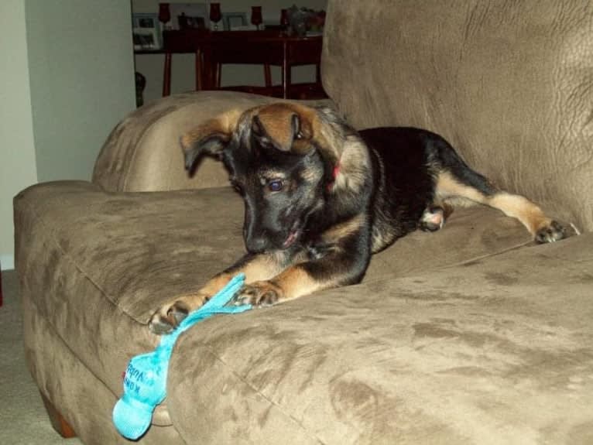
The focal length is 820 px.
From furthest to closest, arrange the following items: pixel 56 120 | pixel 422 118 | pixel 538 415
1. pixel 56 120
2. pixel 422 118
3. pixel 538 415

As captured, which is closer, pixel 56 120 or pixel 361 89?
pixel 361 89

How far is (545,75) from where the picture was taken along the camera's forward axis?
220 centimetres

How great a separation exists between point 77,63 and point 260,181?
2258 millimetres

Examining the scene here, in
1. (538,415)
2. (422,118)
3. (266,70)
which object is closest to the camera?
(538,415)

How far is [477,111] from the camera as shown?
2451 mm

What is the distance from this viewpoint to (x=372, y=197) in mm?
2305

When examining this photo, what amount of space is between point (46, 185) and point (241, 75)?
566 centimetres

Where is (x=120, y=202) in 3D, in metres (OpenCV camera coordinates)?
(-0.52, -0.06, 2.43)

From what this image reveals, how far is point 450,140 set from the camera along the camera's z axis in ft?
8.66

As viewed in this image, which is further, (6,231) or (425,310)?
(6,231)

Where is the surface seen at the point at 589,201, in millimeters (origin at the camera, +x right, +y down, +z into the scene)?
(769, -55, 2141)

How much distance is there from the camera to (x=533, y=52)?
7.35 ft

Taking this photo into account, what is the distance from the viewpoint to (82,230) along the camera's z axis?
219 cm

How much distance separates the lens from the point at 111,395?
1.92m

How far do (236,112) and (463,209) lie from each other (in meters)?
0.82

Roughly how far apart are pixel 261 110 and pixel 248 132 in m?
0.08

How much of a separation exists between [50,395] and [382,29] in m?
1.59

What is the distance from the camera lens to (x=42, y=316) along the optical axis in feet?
7.47

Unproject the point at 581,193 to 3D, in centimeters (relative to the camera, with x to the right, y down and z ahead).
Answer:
(75, -8, 216)

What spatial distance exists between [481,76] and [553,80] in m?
0.28

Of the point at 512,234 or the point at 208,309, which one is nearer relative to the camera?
the point at 208,309

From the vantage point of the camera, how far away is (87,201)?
2.42m
